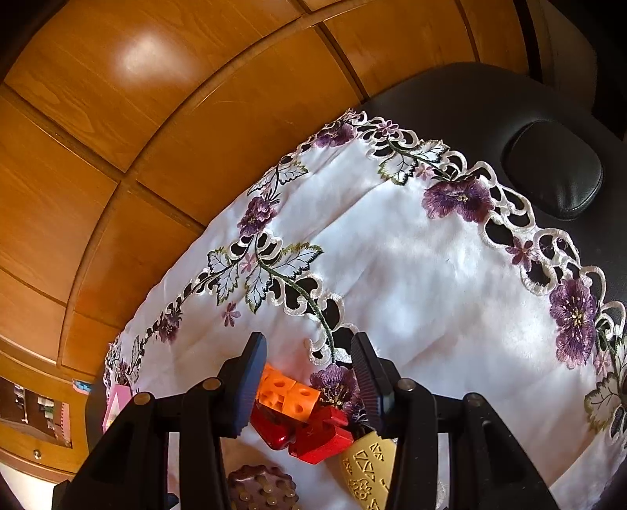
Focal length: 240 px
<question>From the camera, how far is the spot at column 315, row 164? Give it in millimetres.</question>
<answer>280 mm from the camera.</answer>
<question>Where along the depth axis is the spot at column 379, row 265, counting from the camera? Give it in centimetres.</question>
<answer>Looks like 18.5 cm.</answer>
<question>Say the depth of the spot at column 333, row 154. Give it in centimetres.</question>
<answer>Roughly 26.7 cm from the viewpoint.</answer>
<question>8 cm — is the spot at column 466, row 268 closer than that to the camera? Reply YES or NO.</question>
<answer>NO</answer>
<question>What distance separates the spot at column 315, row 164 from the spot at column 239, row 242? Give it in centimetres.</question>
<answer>About 13.6 cm apart.</answer>
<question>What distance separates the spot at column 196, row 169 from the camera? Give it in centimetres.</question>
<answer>It's roughly 33.5 cm from the lens.</answer>
